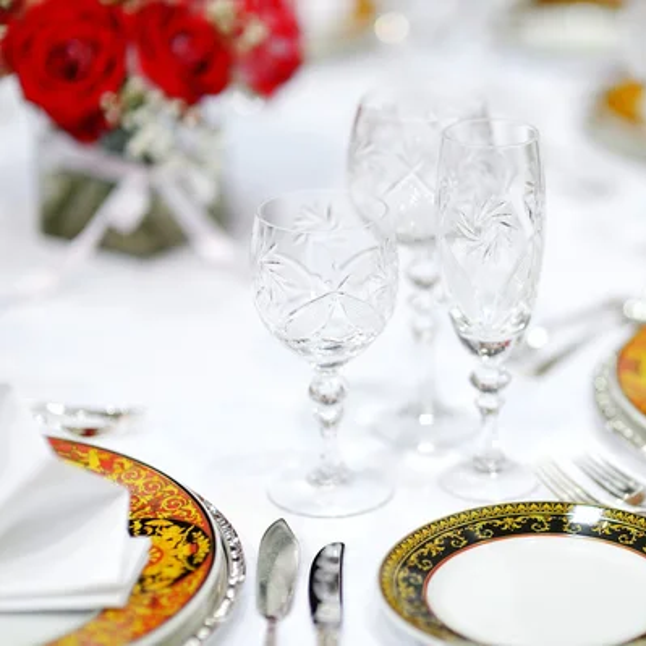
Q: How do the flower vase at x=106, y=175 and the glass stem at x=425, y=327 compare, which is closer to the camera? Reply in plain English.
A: Checking the flower vase at x=106, y=175 against the glass stem at x=425, y=327, the one with less depth is the glass stem.
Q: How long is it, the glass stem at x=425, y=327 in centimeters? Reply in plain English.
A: At full length, the glass stem at x=425, y=327 measures close to 9.9 cm.
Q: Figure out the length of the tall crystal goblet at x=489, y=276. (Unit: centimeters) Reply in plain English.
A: The overall length of the tall crystal goblet at x=489, y=276 works out to 19.1 cm.
